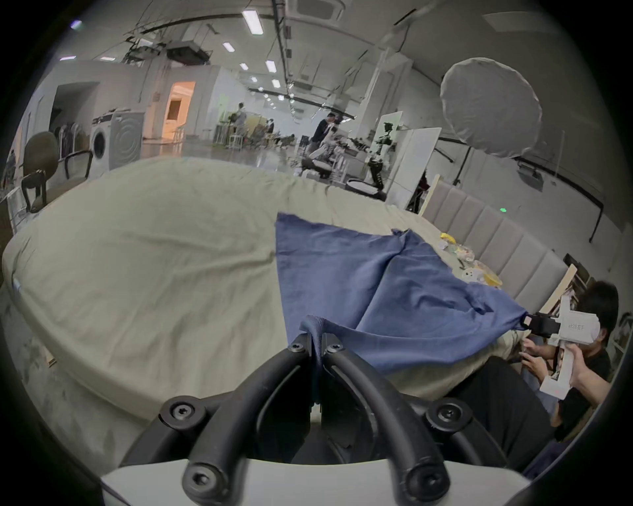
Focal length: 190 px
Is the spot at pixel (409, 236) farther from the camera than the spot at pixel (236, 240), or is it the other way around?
spot at pixel (409, 236)

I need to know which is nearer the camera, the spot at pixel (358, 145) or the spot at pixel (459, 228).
spot at pixel (459, 228)

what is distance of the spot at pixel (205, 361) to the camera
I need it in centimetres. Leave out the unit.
15.2

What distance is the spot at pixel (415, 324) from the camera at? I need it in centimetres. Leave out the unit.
27.1

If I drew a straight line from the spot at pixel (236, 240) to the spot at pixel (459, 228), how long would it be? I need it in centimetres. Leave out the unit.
125.4

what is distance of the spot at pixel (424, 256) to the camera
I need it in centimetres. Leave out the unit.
52.8

